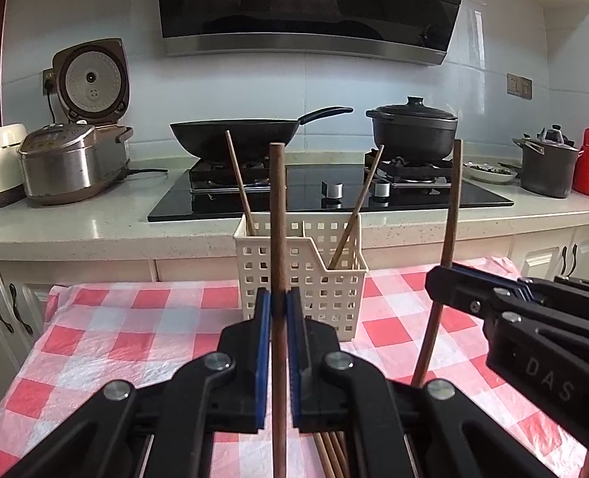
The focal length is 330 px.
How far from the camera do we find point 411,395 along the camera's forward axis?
7.3cm

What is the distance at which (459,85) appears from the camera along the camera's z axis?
1049 mm

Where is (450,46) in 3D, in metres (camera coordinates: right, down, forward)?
(0.609, -0.720, 0.984)

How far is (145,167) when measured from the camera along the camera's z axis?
0.966 meters

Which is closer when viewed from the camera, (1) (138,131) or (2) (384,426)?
(2) (384,426)

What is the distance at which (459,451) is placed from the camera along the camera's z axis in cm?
5.0

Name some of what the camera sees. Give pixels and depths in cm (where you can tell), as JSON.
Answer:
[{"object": "hob", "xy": [333, 188], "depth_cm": 61.3}, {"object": "cream perforated caddy", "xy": [333, 292], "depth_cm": 37.2}, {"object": "red-and-white checkered tablecloth", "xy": [131, 335], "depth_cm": 39.6}, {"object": "upright wooden stick", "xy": [277, 241], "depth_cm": 12.3}, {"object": "wok", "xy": [237, 134]}, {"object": "black pot", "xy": [412, 130], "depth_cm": 70.6}]

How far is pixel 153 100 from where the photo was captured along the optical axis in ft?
3.006

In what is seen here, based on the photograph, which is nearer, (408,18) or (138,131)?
(408,18)

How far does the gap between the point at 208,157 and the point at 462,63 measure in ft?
3.401

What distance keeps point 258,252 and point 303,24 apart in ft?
2.511

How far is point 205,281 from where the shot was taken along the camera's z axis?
1.758 feet

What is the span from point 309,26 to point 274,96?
26.3 cm

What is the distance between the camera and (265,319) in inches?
4.09

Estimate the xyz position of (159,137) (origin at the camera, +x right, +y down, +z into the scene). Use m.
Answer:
(-0.441, -0.329, 0.968)

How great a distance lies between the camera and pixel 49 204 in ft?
2.100

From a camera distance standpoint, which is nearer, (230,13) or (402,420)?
(402,420)

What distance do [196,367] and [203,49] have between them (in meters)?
0.972
